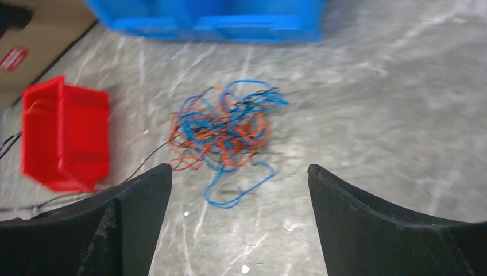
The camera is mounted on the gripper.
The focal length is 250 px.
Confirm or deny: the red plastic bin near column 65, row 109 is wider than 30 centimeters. no
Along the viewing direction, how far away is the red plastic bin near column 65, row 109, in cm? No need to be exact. 36 centimeters
